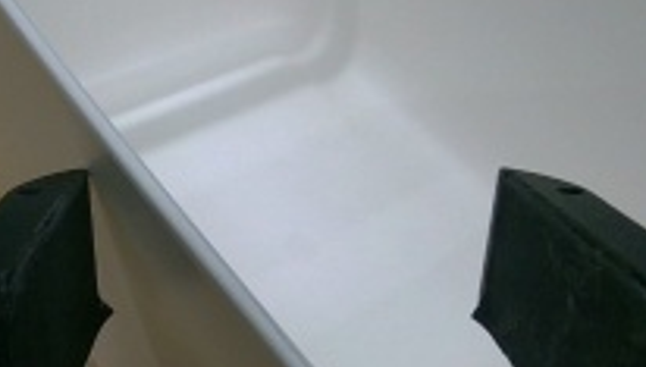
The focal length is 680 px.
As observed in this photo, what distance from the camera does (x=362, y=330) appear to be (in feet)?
0.773

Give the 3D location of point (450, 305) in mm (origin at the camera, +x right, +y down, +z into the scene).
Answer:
(45, 44, 247)

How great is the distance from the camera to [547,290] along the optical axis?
0.098m

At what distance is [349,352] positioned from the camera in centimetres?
23.0

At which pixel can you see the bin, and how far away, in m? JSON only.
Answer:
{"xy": [603, 23], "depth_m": 0.253}

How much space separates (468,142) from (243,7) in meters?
0.115

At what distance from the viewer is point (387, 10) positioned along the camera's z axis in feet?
1.008

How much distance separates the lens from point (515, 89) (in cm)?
27.8

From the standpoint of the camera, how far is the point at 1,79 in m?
0.147

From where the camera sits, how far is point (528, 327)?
4.07 inches

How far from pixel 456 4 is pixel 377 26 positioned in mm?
39

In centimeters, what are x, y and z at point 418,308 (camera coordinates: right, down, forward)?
(3.4, 4.5, 24.5)

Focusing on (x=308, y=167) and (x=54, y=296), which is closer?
(x=54, y=296)

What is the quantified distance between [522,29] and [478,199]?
0.217ft

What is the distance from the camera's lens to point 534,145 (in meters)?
0.276

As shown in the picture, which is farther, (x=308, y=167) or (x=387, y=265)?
(x=308, y=167)

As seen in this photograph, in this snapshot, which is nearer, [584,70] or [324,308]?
[324,308]

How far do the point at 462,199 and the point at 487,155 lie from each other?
0.86 inches
